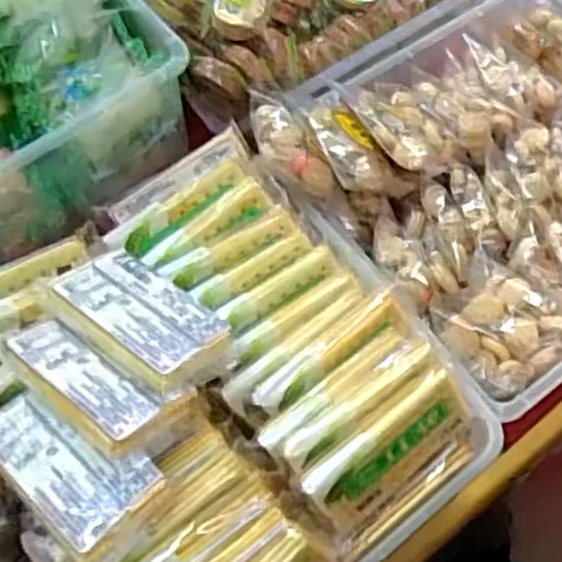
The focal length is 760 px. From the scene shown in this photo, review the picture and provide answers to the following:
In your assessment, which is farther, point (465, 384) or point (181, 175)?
point (181, 175)

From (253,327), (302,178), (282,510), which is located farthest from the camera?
(302,178)

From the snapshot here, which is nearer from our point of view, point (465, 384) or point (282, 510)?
point (282, 510)

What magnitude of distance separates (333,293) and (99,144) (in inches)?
7.90

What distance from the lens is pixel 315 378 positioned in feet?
1.520

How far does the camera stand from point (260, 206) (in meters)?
0.527

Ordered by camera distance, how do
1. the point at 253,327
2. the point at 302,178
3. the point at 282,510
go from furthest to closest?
the point at 302,178
the point at 253,327
the point at 282,510

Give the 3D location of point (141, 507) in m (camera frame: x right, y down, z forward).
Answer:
(-0.070, 0.118, 0.430)

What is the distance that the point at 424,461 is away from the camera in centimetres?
45.9

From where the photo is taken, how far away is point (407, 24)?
63.0 centimetres

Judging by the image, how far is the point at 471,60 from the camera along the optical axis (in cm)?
61.2

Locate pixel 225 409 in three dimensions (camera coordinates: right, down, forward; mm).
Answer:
(-30, 75, 467)

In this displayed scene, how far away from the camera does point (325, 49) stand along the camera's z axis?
622mm

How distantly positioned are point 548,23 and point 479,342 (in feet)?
0.974

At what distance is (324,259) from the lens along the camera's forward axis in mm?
498

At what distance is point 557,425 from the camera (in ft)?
1.906

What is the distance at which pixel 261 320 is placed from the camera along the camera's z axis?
49.2 cm

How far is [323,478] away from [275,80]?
0.993ft

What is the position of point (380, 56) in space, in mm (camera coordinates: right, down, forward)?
(84, -189, 623)

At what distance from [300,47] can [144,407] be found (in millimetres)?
339

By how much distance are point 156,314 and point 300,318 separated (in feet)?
0.281

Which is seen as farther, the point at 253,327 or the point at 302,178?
the point at 302,178

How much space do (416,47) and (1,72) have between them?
320mm
